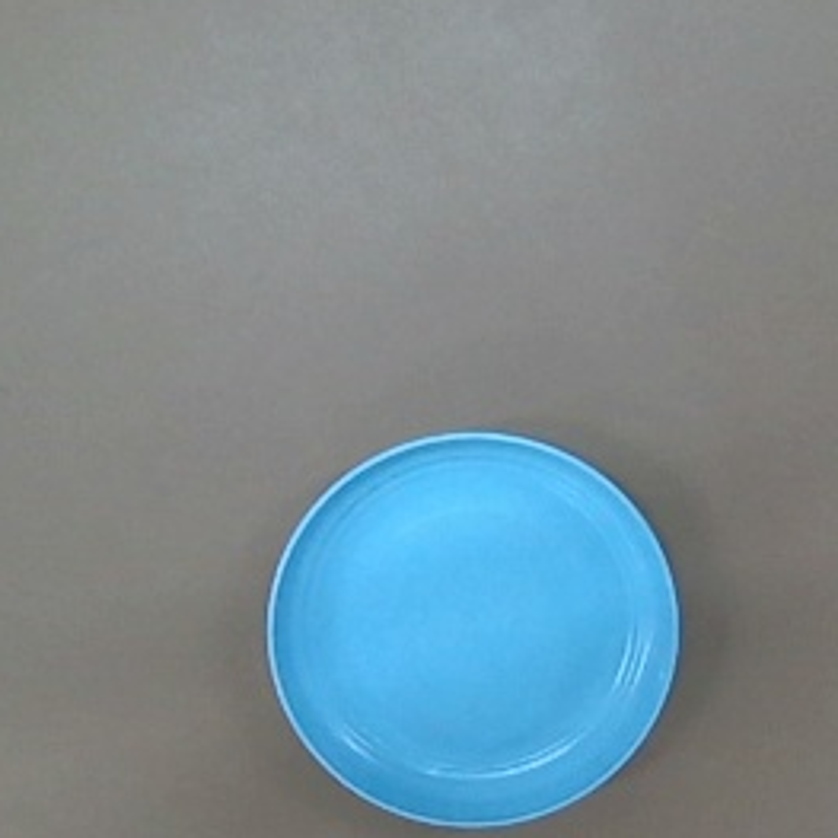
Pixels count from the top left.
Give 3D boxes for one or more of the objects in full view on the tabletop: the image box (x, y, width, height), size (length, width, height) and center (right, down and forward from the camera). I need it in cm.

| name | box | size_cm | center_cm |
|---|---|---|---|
| blue plate | [268, 433, 411, 395] | [19.3, 19.1, 1.8] | [2.7, 10.5, 60.3] |

